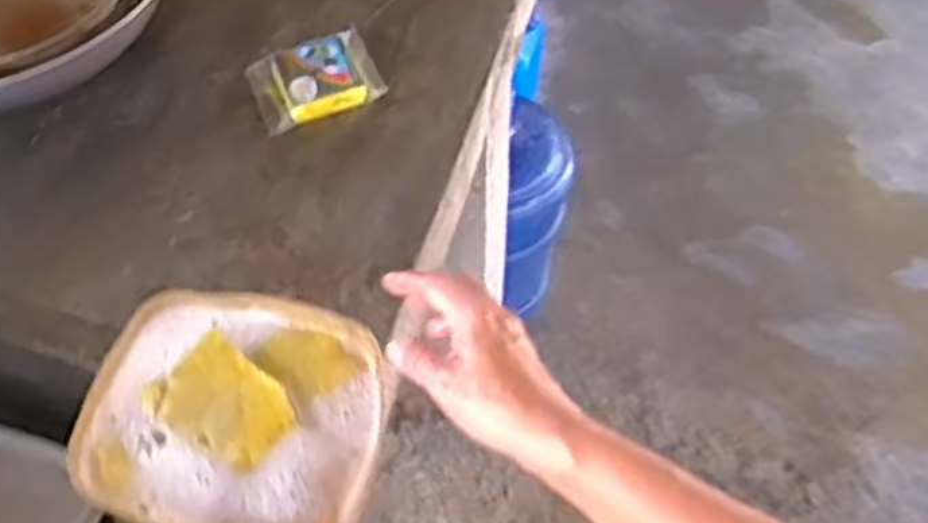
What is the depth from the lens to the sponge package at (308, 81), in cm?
92.9
